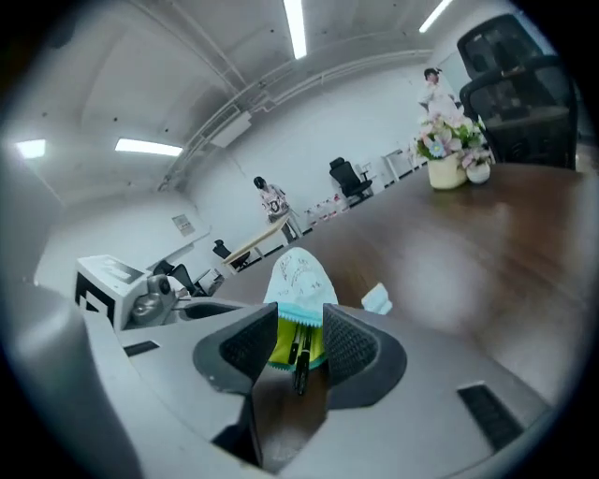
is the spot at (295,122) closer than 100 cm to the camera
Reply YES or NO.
NO.

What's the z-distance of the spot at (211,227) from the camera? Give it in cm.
Around 367.7 cm.

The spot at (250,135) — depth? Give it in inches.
It's about 112.8 in away.

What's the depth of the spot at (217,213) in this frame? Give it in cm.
It's about 354.3 cm away.

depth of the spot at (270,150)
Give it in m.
About 2.961 m.

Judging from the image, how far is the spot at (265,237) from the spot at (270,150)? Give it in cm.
Straight line: 240.8 cm.

